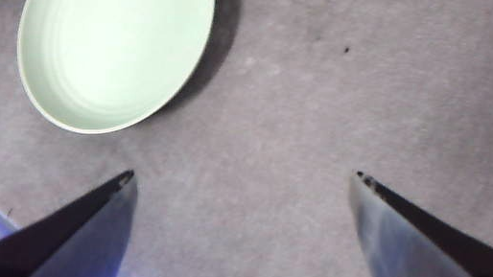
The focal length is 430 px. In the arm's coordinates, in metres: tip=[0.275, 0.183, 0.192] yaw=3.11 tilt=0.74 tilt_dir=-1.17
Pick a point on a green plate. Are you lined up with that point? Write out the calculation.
Green plate: at (114, 17)
Where the gripper would land if lowered straight down: (341, 206)
Gap right in the image ≈ -0.194 m
Gap up in the image ≈ 0.167 m
Image right, in the arm's axes = (cos(yaw), sin(yaw)) = (cos(3.11), sin(3.11)) = (-1.000, 0.032)
Image up, in the arm's axes = (-sin(yaw), cos(yaw)) = (-0.032, -1.000)
Move = gap right × image right + gap up × image up = -0.194 × (-1.000, 0.032) + 0.167 × (-0.032, -1.000) = (0.189, -0.173) m
Target = tip + move = (0.275, 0.183) + (0.189, -0.173) = (0.464, 0.010) m
Distance to move = √(0.189² + (-0.173)²) = 0.256 m
Lined up (within 0.02 m)? 0.256 ≥ 0.02, so no
